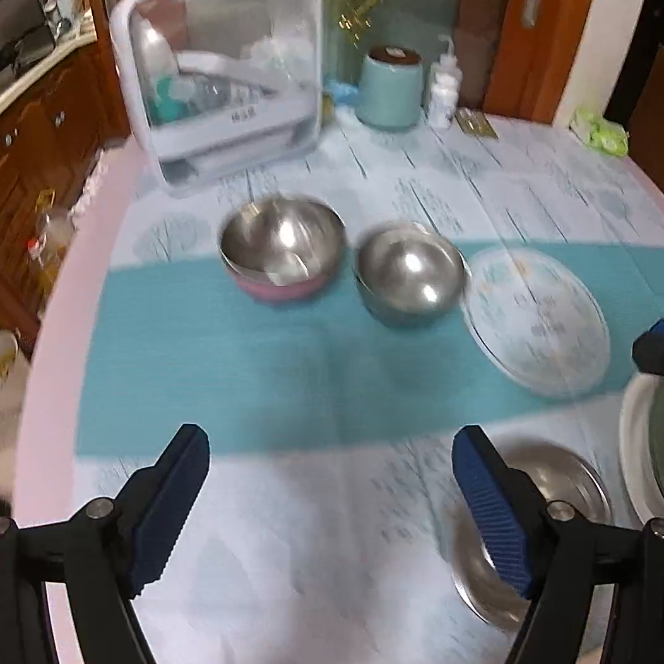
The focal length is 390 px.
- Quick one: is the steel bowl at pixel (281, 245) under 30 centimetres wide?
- yes
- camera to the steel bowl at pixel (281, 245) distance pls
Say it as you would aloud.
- thirty-eight centimetres
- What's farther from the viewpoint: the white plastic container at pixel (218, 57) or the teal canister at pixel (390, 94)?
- the teal canister
